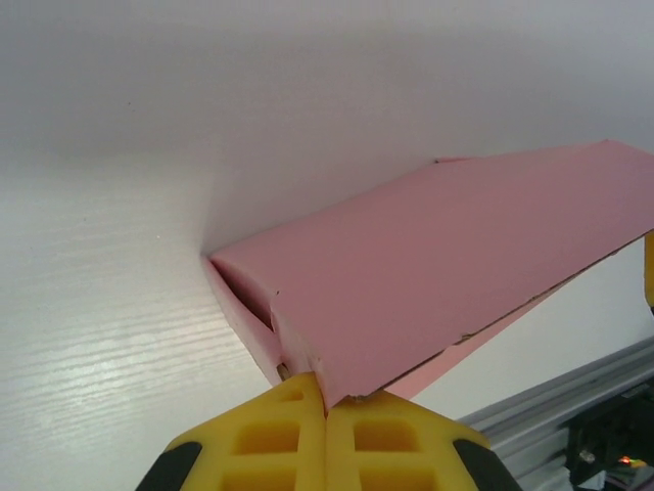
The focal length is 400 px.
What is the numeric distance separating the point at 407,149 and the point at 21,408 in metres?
0.22

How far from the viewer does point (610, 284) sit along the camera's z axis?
1.133ft

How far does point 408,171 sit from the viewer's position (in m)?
0.23

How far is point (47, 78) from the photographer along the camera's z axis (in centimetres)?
15.2

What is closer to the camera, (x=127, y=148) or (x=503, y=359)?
(x=127, y=148)

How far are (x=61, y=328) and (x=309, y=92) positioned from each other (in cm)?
15.5

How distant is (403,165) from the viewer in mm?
230

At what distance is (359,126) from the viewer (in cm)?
21.4

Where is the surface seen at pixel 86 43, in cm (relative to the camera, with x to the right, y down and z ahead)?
(-9.3, -7.9, 15.5)

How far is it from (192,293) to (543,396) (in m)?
0.31

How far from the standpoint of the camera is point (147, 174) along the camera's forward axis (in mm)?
173

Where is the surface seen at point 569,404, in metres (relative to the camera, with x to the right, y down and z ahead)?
(0.222, 0.143, 0.357)

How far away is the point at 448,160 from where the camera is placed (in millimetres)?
231

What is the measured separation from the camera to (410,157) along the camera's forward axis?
23.2 cm

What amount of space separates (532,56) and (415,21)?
0.10 meters

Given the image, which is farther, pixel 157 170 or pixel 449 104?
pixel 449 104

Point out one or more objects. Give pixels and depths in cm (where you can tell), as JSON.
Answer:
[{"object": "rail", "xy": [572, 389], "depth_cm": 35.6}, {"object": "paper box", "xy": [439, 266]}]

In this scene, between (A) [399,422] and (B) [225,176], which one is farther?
(B) [225,176]
